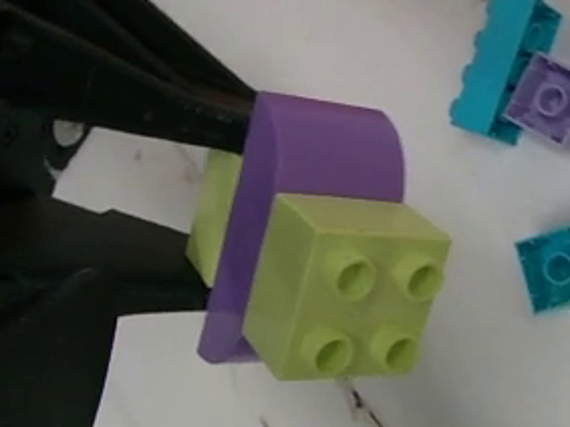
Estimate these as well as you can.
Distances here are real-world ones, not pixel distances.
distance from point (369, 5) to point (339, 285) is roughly 0.292 m
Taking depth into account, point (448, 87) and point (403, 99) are 0.025 m apart.
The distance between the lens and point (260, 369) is 0.437 m.
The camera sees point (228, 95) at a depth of 0.192 m.
